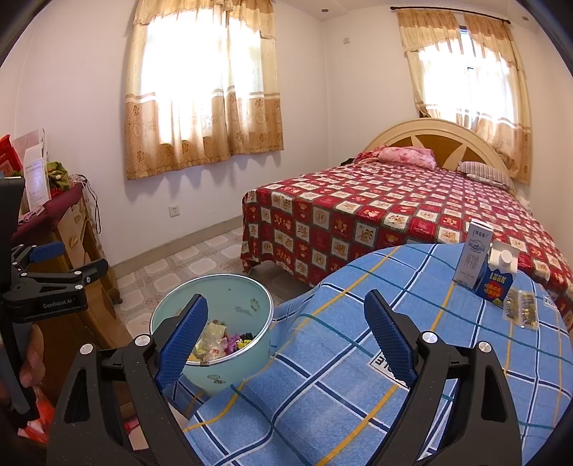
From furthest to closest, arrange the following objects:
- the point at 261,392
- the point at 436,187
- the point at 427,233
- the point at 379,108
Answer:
1. the point at 379,108
2. the point at 436,187
3. the point at 427,233
4. the point at 261,392

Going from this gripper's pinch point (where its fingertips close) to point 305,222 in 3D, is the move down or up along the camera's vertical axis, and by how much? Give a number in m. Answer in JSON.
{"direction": "up", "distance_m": 0.090}

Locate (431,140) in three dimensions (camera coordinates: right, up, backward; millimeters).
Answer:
(1623, 1039, -1868)

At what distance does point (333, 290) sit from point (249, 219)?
918mm

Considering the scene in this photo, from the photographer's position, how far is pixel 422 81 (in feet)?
5.443

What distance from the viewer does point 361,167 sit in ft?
5.331

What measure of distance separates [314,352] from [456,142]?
2.561 meters

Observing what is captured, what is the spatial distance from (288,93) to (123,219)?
2.053 metres

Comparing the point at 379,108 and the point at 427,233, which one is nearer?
the point at 427,233

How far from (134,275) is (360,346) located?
1.717 m

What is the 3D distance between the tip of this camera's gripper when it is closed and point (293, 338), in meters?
0.180

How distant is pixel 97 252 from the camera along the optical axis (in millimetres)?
961

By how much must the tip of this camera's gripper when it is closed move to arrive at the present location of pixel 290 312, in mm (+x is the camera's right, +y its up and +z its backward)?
(16, -148, -382)

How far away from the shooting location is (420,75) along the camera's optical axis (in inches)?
64.15

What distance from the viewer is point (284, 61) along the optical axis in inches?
74.41

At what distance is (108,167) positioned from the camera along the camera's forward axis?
113.0 cm

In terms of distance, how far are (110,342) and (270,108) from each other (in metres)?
2.183

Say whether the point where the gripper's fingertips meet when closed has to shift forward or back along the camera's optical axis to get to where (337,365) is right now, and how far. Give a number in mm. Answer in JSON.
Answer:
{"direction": "forward", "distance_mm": 96}

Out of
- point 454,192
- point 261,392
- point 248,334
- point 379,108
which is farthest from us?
point 379,108

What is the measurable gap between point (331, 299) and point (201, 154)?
5.235ft

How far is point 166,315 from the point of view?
0.357 metres

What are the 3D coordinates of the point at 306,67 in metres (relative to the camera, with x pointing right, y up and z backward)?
(0.284, 2.062, -2.132)

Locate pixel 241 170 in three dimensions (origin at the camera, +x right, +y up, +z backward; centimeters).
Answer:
(-39.2, 60.7, -200.1)

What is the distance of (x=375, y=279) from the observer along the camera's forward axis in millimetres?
373

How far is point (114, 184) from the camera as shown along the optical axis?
1.206 m

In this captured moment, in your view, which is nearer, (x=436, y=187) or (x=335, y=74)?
(x=436, y=187)

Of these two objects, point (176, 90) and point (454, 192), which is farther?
point (176, 90)
